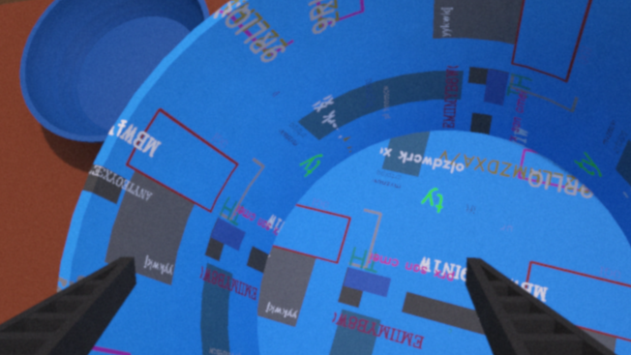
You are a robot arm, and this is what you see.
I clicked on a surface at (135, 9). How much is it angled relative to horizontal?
56°.
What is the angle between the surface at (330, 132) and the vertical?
15°.
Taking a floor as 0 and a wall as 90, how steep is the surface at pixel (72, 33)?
61°.
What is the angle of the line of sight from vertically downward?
23°.
